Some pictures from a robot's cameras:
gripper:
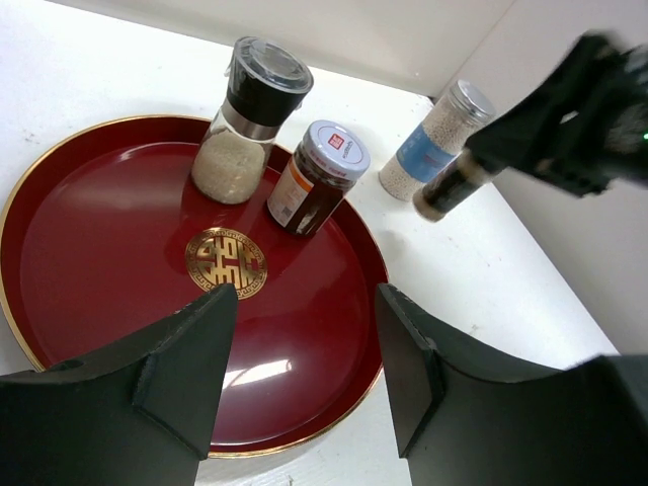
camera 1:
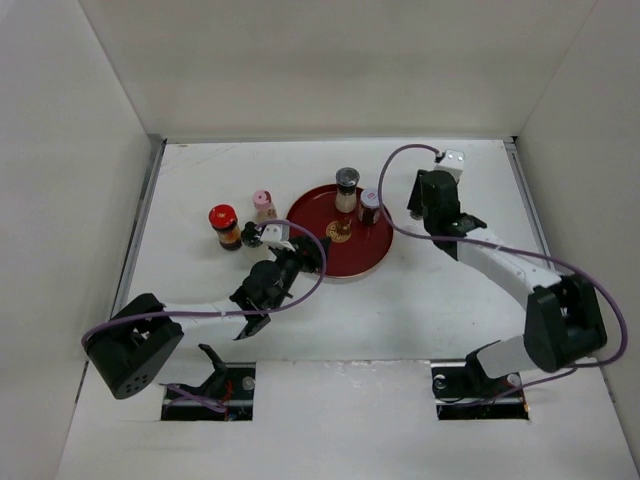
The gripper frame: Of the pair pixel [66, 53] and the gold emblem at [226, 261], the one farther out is pixel [66, 53].
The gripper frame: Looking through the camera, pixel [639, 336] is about 60.2 centimeters away.
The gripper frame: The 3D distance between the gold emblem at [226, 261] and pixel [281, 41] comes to 42.8 centimeters.
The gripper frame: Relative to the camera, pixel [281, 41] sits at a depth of 60.1 centimeters.
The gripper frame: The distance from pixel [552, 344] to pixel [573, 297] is 15.1 centimeters.
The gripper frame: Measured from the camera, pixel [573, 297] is 60.7 centimeters away.
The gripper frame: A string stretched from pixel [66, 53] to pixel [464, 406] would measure 47.0 centimeters.
